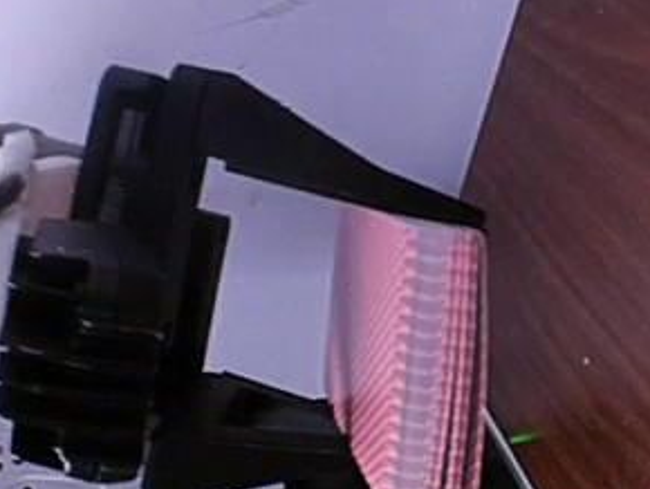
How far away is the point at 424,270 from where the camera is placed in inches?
5.98

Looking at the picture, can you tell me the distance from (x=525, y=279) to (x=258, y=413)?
0.957 feet

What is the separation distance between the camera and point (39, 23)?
514 mm

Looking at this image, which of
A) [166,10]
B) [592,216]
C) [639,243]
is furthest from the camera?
[166,10]

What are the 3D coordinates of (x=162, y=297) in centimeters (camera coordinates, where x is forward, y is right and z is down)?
(10.9, -2.4, 0.8)

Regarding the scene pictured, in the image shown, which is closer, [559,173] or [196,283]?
[196,283]

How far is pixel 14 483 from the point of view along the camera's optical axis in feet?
1.328

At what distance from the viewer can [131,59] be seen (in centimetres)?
53.8

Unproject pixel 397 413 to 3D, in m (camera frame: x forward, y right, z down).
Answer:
(0.156, 0.014, 0.035)

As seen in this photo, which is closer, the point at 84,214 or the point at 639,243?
the point at 84,214

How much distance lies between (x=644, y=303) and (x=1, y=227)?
12.71 inches

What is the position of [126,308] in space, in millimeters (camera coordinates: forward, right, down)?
(106, -28, 9)

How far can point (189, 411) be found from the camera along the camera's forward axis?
207mm

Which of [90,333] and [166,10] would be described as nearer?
[90,333]

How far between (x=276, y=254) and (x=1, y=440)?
0.308 metres

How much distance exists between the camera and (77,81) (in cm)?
54.2

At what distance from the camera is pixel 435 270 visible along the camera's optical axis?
15.1 centimetres

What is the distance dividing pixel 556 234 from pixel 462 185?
14.0 centimetres

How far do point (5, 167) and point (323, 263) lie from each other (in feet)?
1.782

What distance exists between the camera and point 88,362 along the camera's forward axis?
0.104 metres

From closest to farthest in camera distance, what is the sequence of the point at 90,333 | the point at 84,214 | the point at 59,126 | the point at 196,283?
the point at 90,333, the point at 84,214, the point at 196,283, the point at 59,126

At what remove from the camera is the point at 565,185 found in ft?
1.428

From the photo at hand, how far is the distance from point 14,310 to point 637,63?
14.00 inches
